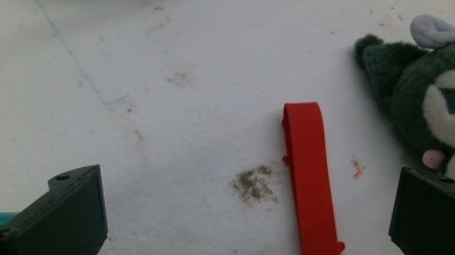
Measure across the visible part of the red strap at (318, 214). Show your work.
Actual size ≈ 1.6 cm
Edge pixels: (298, 217), (332, 212)
Size in the image = √((332 - 298)² + (217 - 212)²) = 34 px
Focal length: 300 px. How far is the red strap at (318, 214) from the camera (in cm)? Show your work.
Distance from the camera = focal length · actual size / size in the image = 300 · 1.6 / 34 = 14.1 cm
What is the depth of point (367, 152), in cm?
16.1
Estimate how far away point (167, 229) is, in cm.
13.6
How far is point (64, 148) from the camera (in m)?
0.146
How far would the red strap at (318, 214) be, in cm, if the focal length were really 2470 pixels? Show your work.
Distance from the camera = focal length · actual size / size in the image = 2470 · 1.6 / 34 = 116.2 cm
